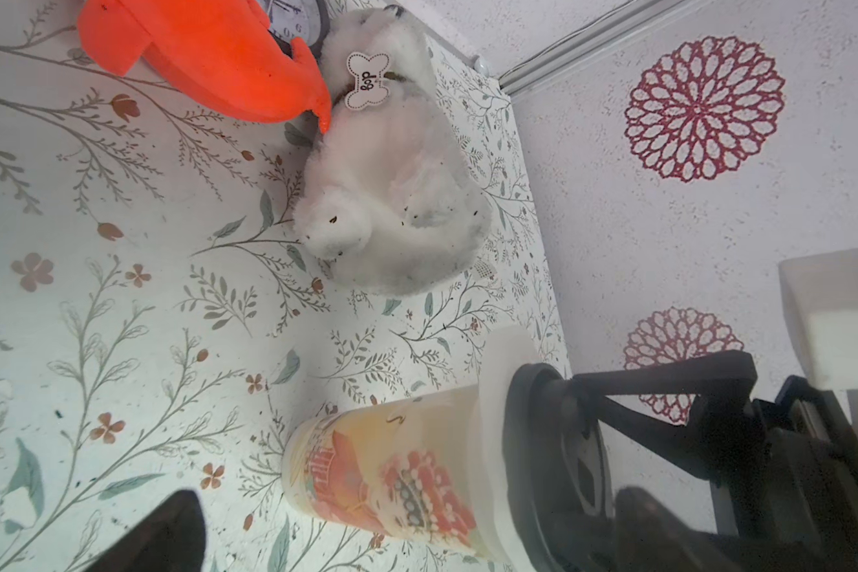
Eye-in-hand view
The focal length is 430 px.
- From the camera's spot, on which side of the black round lid should I tell someone to look for the white plush dog, right or left?
- left
- If the image is turned a quarter turn clockwise, does the white plush dog end up higher or lower than the black round lid?
- higher
- In a top-to-bottom list of what's in the photo, would the white plush dog be placed after the black round lid?
- no
- To focus on the black round lid instead of the white plush dog, should a photographer set the lens nearer or farther?
- nearer
- If the lens is focused on the black round lid, should I tell the photographer to turn the focus farther or nearer to sharpen the white plush dog?
- farther
